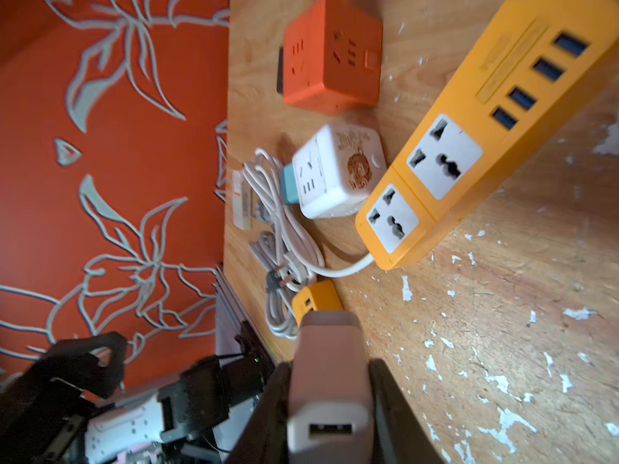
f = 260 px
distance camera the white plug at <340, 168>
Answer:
184 millimetres
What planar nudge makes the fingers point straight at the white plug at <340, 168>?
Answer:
Right 4 millimetres, up 40 millimetres
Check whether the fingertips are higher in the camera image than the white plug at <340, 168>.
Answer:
No
